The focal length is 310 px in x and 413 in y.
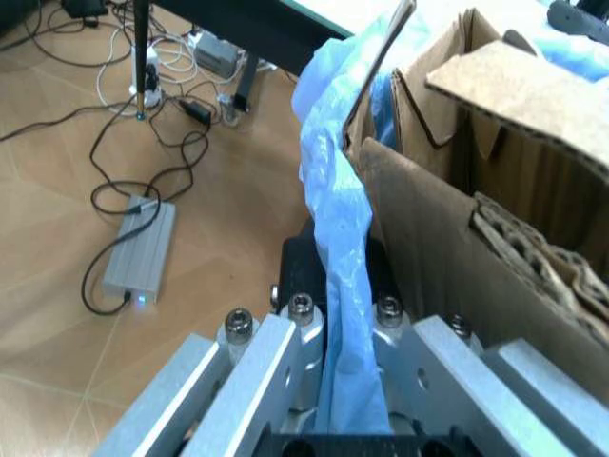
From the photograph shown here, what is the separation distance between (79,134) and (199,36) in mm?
740

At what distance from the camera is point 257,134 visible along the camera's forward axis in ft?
4.516

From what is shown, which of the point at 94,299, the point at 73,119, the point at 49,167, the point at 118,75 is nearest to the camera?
the point at 94,299

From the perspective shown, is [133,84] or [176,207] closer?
[176,207]

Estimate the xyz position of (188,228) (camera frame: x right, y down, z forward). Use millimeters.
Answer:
(-370, -10, 1004)

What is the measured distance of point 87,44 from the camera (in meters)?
1.259

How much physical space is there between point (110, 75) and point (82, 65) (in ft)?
0.330

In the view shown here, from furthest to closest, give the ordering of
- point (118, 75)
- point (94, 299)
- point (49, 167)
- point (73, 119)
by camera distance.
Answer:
point (118, 75), point (73, 119), point (49, 167), point (94, 299)

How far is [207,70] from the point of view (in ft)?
4.794

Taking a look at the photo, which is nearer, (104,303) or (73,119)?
(104,303)

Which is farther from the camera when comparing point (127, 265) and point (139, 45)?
point (139, 45)

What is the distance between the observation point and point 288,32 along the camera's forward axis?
0.752ft

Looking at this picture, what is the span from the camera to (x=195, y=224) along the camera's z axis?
3.356 feet

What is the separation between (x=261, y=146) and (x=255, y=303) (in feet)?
1.941

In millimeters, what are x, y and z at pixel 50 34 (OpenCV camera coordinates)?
(-996, -586, 1208)

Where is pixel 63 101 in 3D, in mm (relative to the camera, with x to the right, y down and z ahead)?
(-839, -344, 1069)

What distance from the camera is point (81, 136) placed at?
40.38 inches

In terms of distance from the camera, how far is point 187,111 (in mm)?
1271

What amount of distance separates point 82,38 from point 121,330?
1035 millimetres

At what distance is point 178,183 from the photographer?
3.546ft

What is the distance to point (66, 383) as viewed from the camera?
0.686 metres

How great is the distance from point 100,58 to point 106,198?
1.924ft

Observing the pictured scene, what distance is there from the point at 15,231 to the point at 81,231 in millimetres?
143
